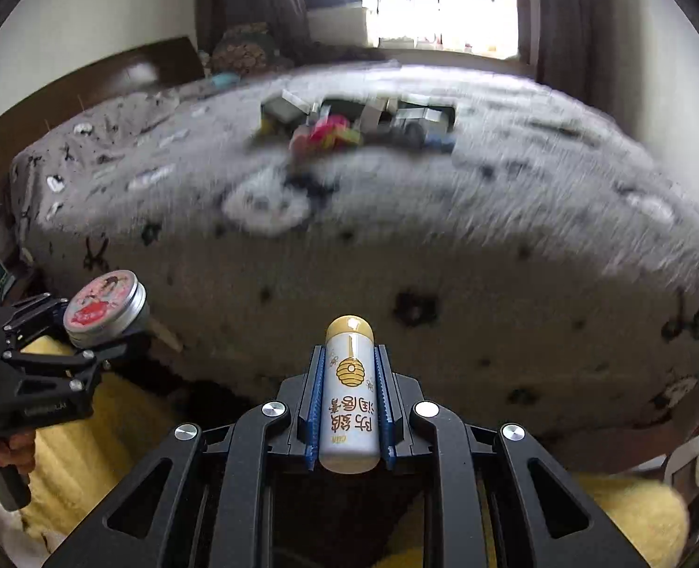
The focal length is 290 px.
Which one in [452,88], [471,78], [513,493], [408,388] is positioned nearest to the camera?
[513,493]

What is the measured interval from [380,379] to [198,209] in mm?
208

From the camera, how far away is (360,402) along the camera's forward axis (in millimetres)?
85

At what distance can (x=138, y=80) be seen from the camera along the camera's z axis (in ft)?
3.04

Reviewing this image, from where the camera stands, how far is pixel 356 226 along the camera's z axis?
174 mm

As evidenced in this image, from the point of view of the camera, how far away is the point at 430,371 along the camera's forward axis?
0.18 metres

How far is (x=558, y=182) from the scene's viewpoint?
0.18 metres

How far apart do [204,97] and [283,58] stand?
2.356 ft

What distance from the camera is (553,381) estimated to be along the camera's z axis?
148 mm

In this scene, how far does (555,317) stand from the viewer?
13.3 centimetres

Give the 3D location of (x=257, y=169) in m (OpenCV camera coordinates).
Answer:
(-0.082, -0.103, 0.236)

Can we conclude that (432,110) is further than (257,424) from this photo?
Yes

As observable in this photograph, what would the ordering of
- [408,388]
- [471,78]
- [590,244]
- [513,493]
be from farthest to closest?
[471,78] > [590,244] > [408,388] > [513,493]

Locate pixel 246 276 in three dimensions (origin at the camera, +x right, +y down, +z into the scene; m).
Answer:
(-0.072, -0.006, 0.191)

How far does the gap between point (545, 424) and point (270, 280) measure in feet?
0.76

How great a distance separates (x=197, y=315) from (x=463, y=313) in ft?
0.66

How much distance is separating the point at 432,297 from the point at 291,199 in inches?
4.61

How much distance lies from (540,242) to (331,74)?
101.8 centimetres

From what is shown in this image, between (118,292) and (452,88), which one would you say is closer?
(118,292)

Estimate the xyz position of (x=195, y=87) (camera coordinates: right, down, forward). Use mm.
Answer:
(-747, -963, 1020)

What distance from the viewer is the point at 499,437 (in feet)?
0.20

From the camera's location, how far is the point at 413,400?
3.23 inches

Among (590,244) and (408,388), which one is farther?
(590,244)
